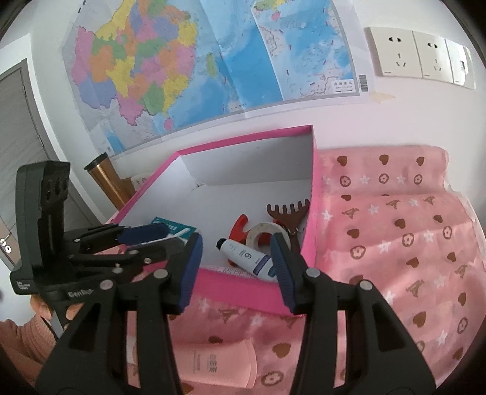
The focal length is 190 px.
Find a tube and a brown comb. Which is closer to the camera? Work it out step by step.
Tube: pixel (254, 261), depth ≈ 20.3 cm
Brown comb: pixel (291, 220), depth ≈ 25.9 cm
Comparison: 20.3 < 25.9
Closer to the camera: tube
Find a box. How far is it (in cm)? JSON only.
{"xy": [205, 185], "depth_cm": 43.7}
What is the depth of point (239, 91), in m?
0.30
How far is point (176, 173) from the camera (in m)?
0.40
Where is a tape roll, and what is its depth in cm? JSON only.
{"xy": [270, 228], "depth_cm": 22.1}
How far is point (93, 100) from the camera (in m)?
0.47
